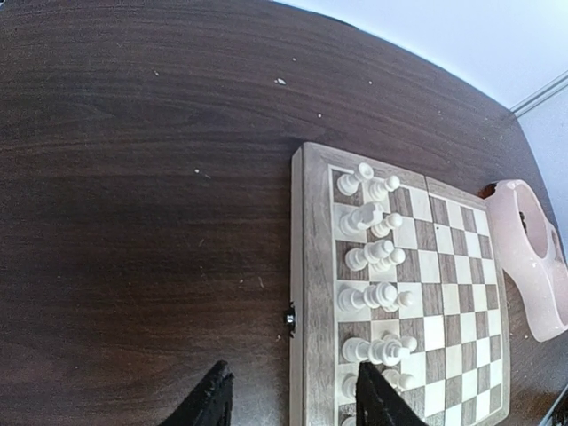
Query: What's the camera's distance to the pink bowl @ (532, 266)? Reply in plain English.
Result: I'd estimate 333 mm.
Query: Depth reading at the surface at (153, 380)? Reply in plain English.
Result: It's about 162 mm away.
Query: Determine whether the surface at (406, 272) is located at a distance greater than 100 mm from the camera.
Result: yes
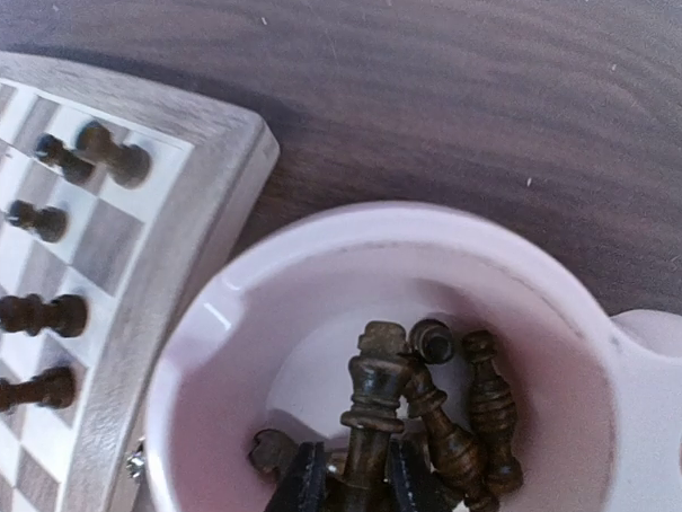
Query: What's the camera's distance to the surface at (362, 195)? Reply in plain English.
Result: I'd estimate 146 mm.
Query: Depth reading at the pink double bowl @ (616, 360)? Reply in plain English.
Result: It's about 78 mm away.
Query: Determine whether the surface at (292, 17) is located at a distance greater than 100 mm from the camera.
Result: yes
